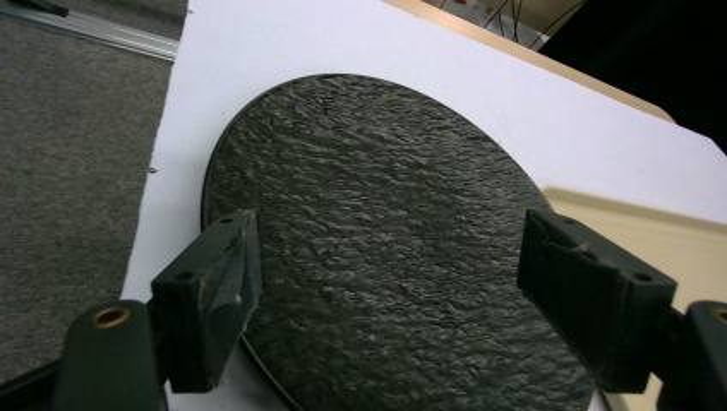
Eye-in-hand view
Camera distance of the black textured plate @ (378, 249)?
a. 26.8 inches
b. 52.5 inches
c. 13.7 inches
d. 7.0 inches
d
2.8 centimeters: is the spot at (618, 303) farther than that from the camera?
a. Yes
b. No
a
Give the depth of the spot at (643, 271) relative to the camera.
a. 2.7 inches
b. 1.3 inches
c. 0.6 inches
a
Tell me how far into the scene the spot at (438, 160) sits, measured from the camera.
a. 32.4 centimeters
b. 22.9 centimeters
b
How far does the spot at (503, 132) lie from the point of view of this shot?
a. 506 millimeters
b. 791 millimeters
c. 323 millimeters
c
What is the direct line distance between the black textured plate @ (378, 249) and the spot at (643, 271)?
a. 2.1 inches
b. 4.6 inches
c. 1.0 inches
b
